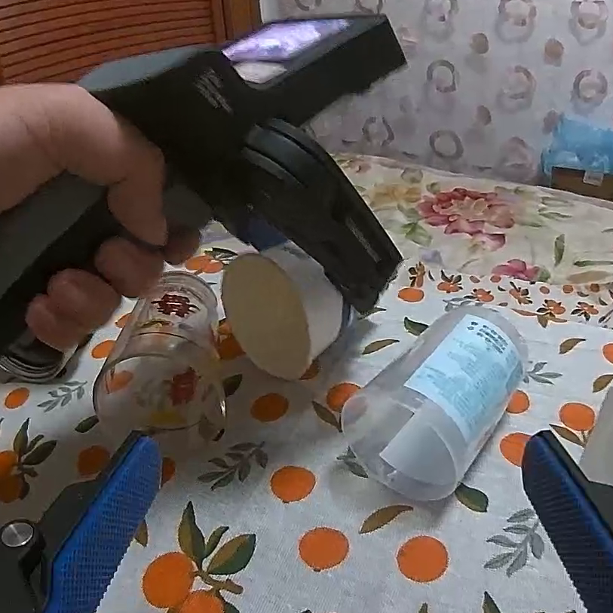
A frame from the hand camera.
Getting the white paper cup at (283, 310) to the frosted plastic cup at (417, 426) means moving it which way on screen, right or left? right
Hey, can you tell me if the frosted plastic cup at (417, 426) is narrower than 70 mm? yes
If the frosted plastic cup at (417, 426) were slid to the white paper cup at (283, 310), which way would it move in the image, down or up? up
